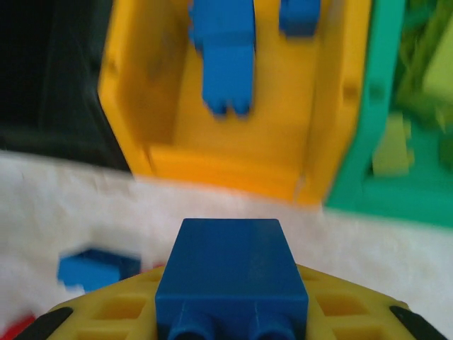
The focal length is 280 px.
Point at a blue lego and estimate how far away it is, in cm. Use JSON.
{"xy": [231, 285], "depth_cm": 6.5}
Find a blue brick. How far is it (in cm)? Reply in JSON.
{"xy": [228, 66], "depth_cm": 17.2}
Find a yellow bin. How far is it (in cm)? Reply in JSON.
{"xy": [284, 152], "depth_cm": 19.6}
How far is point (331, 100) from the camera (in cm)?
12.9
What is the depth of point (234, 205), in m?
0.206
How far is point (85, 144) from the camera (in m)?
0.178
